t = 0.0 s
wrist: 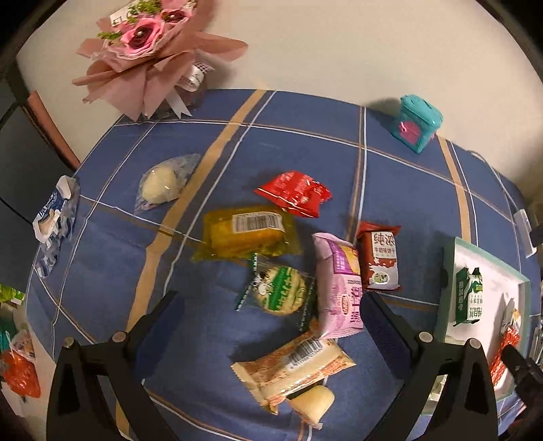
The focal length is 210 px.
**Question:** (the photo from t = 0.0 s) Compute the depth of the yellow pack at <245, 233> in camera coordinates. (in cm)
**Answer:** ~19.6 cm

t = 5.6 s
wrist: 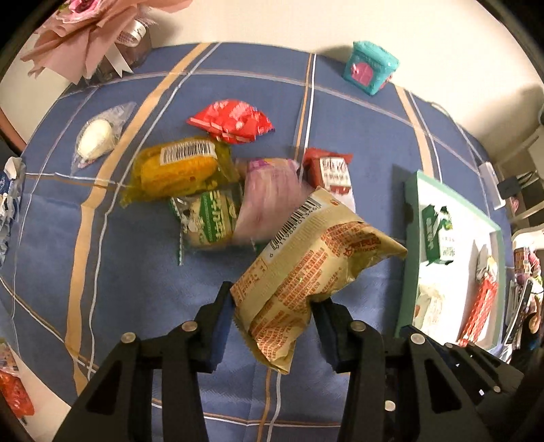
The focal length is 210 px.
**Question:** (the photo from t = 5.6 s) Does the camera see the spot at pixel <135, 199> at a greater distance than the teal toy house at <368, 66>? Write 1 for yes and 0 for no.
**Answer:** 0

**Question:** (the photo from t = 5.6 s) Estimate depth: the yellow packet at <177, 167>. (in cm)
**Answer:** ~15.6 cm

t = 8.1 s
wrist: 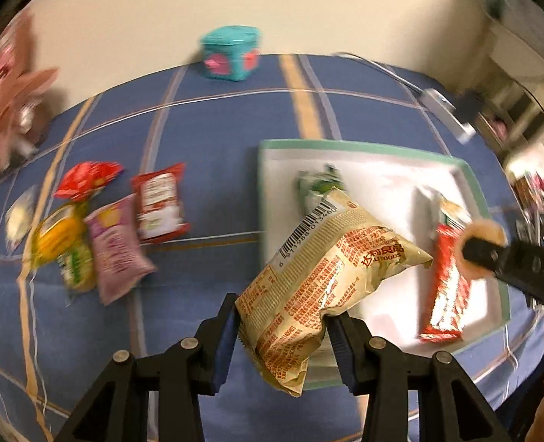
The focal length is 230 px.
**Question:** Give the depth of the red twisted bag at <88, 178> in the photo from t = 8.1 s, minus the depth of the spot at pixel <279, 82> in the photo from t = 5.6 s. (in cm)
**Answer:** -5.4 cm

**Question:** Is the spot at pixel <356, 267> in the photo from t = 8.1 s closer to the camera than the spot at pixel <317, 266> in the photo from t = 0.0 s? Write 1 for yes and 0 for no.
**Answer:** 1

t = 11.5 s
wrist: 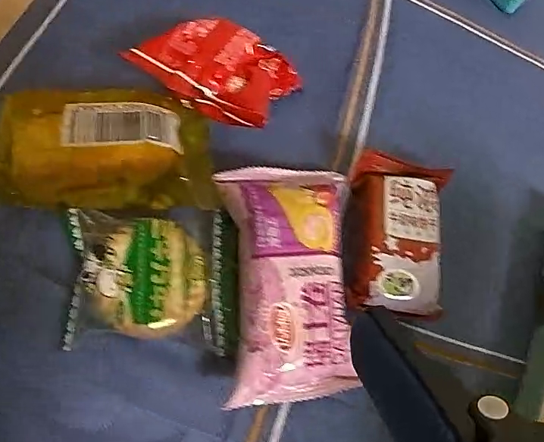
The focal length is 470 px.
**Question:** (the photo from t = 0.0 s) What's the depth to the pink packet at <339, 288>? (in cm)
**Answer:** ~16.8 cm

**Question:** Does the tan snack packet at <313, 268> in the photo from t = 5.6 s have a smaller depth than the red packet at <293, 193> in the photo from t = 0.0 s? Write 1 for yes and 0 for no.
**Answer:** 1

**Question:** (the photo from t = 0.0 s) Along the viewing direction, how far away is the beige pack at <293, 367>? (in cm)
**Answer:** ~14.7 cm

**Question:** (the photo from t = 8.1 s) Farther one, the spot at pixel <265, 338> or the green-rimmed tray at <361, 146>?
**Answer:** the green-rimmed tray at <361, 146>

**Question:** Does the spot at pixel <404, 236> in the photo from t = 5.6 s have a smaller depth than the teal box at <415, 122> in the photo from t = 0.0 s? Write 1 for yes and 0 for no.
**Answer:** 1

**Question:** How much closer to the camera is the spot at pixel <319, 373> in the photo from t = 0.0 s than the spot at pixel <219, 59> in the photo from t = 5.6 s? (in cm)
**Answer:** 11.7 cm

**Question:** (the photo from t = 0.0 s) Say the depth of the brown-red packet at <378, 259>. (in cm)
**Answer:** ~19.6 cm

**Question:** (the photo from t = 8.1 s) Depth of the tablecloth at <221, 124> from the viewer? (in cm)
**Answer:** ~27.8 cm

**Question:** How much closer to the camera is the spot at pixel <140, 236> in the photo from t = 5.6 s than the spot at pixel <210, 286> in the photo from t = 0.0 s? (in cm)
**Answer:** 4.3 cm

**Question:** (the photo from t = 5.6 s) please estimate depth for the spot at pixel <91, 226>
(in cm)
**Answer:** ~16.6 cm

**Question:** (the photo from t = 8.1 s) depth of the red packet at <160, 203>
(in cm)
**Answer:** ~20.4 cm

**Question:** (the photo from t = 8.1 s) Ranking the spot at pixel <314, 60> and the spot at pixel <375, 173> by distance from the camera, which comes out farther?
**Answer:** the spot at pixel <314, 60>

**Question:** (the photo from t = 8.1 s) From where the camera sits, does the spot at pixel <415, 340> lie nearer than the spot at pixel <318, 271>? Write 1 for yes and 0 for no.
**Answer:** 0

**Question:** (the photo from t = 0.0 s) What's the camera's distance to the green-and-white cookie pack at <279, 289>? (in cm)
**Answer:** ~19.4 cm

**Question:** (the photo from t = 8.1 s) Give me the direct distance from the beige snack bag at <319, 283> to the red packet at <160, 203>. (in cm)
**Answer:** ~17.6 cm

